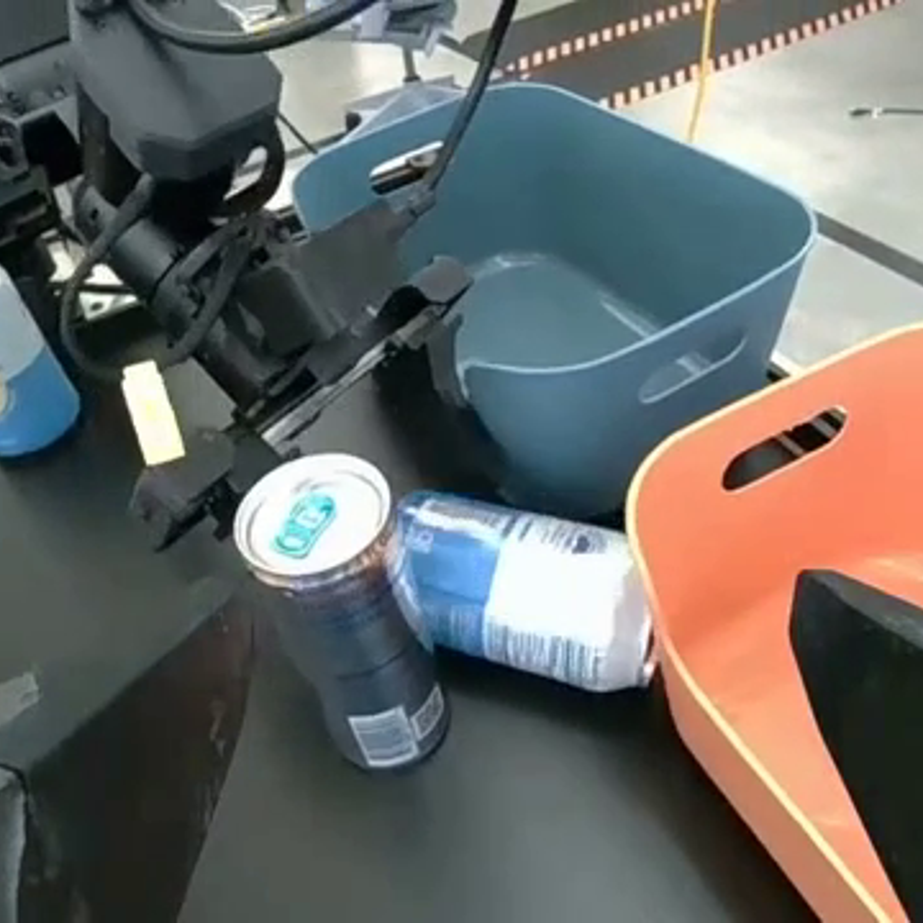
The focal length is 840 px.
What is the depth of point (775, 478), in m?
0.321
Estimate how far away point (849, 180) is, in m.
2.277
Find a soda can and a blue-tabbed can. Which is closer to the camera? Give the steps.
Soda can: pixel (316, 539), depth ≈ 26.4 cm
Blue-tabbed can: pixel (521, 588), depth ≈ 33.6 cm
Compare the depths: 26.4 < 33.6
Closer to the camera: soda can
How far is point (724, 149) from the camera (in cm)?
249.9
